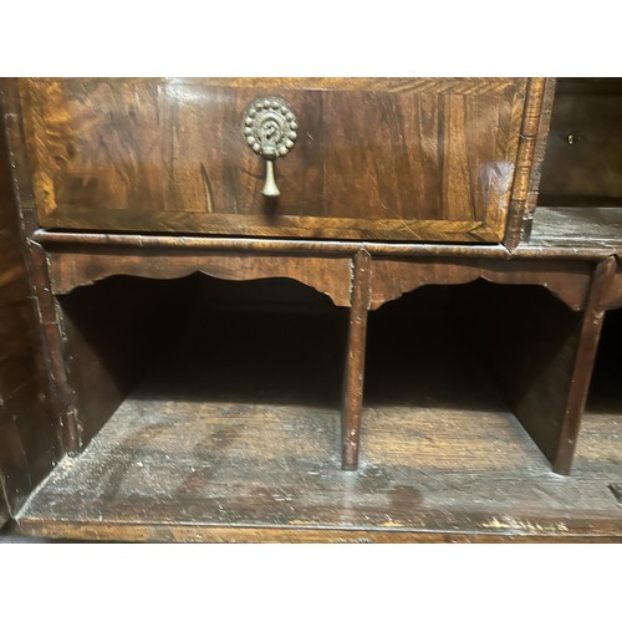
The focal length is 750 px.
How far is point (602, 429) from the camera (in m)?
0.523
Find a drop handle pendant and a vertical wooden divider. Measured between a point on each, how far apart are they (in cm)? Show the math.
Drop handle pendant: at (270, 134), depth ≈ 39.7 cm
Vertical wooden divider: at (356, 361), depth ≈ 44.6 cm
Difference in the image plane ≈ 13.3 cm
Depth difference = 44.6 - 39.7 = 4.9 cm
Straight-line distance = √(difference in the image plane² + depth difference²) = √(13.3² + 4.9²) = 14.2 cm
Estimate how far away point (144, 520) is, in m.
0.430
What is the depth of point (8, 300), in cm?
42.1
